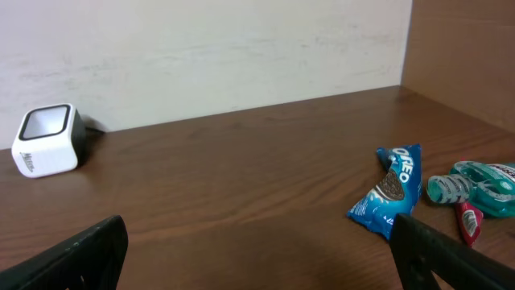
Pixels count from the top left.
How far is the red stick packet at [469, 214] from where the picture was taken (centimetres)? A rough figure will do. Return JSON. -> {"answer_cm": 28}
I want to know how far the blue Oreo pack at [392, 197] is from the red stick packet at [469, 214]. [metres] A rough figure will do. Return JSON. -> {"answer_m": 0.08}
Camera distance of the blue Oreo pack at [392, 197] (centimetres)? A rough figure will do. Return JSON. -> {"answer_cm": 29}
